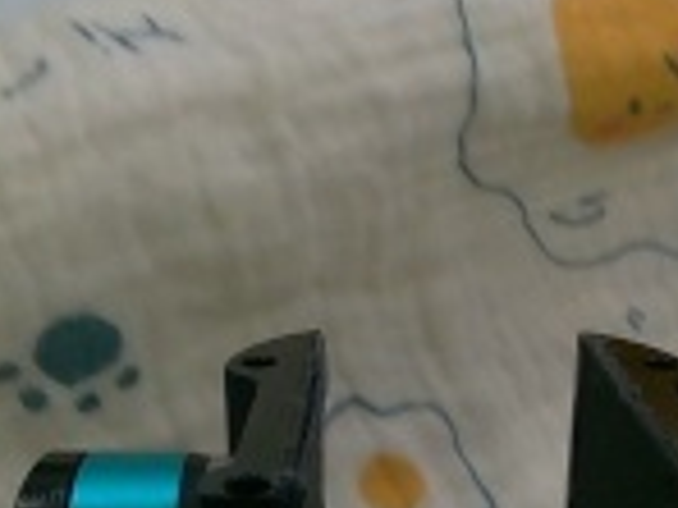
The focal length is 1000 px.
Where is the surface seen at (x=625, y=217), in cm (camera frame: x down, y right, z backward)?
(-0.6, 4.6, -16.2)

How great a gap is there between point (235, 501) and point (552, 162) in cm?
9.6

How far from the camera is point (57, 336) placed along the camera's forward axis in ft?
0.39

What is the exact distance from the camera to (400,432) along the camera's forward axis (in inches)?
5.71

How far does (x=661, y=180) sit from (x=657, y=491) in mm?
94

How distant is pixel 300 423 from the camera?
0.272 feet

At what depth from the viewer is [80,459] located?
0.08 meters

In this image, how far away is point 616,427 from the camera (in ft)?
0.30

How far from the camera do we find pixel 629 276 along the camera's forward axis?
0.532 ft

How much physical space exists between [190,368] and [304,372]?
24 millimetres

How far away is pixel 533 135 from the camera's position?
151 millimetres

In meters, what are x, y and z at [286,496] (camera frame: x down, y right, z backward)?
(0.018, -0.004, -0.072)

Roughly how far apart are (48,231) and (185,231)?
0.02 metres

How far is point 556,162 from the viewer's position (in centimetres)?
15.3

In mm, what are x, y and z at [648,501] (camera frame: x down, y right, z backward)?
(21, 26, -81)

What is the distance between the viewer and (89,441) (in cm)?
10.5
